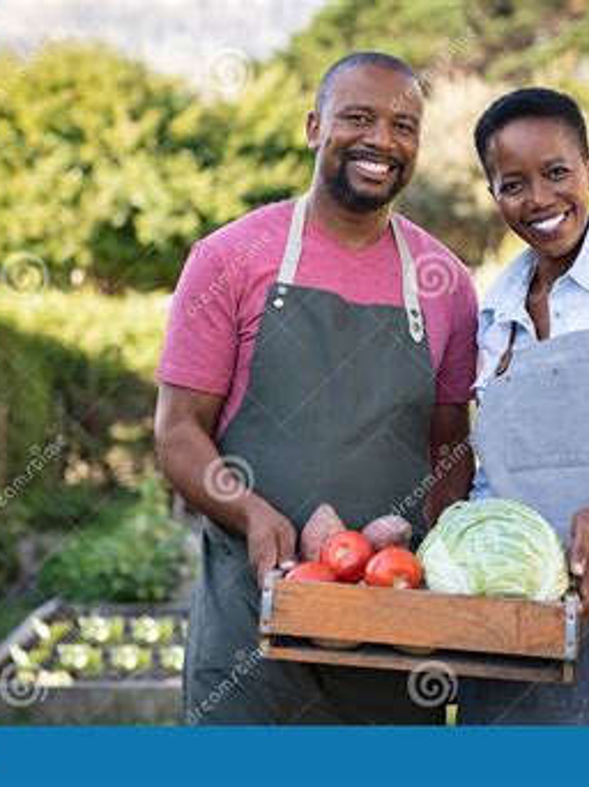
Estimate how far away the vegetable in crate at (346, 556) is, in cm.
317.0
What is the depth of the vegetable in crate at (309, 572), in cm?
314.3
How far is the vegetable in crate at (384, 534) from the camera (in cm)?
336.3
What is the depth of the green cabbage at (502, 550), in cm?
309.2
